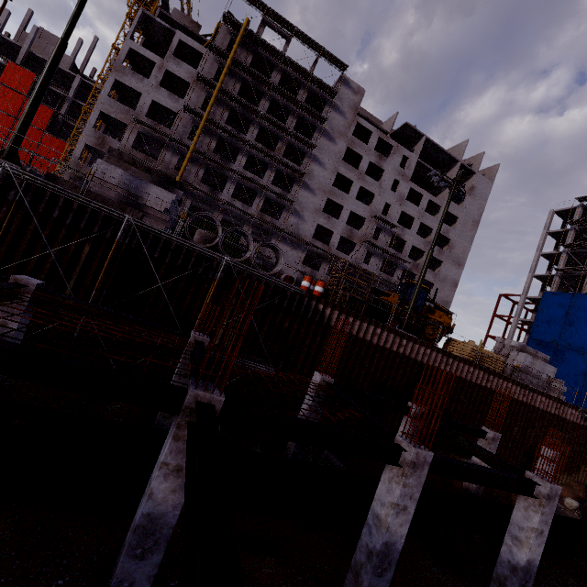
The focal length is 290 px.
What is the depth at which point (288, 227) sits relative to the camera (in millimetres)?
39781

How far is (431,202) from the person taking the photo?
48719 millimetres

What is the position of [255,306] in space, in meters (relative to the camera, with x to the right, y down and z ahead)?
(-0.68, 0.24, 5.23)

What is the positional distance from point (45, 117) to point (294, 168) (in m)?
44.2

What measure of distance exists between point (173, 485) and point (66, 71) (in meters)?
72.3

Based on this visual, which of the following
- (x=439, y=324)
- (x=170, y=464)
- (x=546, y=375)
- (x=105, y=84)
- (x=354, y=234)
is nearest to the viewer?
(x=170, y=464)

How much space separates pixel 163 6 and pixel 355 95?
3233 centimetres

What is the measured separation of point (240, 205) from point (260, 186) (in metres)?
3.58

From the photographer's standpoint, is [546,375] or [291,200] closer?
[546,375]

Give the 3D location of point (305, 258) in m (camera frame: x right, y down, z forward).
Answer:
(2.08, -5.94, 49.38)

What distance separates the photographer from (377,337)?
17172 mm

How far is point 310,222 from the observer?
1606 inches

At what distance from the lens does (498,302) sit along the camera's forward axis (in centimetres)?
5369

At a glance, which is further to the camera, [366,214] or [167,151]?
[366,214]

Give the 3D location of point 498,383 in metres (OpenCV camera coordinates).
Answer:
(14.47, 6.38, 20.72)

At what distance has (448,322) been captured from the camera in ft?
72.5

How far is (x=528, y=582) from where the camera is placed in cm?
803

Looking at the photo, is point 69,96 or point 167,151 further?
point 69,96

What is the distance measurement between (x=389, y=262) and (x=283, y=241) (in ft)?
62.9

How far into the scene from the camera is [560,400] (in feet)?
75.3

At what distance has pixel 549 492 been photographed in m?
8.10

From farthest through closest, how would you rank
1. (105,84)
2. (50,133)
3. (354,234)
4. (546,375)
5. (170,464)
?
(50,133) → (354,234) → (105,84) → (546,375) → (170,464)

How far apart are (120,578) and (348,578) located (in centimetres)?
495
